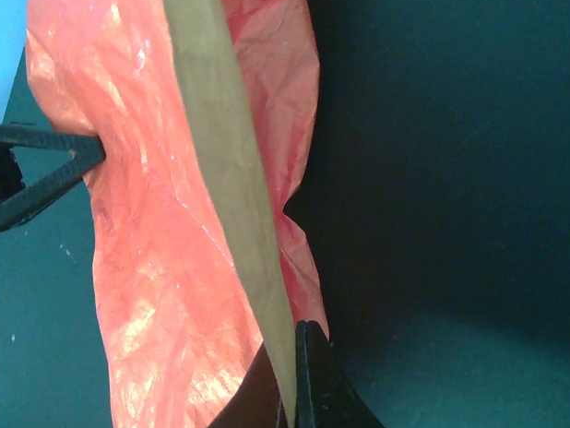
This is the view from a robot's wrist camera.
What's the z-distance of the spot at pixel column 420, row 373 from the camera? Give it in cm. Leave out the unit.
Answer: 14.3
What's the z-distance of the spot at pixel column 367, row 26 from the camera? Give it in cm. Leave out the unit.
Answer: 18.8
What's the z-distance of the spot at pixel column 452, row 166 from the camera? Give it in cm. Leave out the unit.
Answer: 15.1
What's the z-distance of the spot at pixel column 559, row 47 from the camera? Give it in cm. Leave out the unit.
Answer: 13.7
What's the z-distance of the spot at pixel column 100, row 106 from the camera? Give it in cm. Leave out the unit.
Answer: 21.1
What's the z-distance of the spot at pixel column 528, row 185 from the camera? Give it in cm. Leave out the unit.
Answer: 13.4
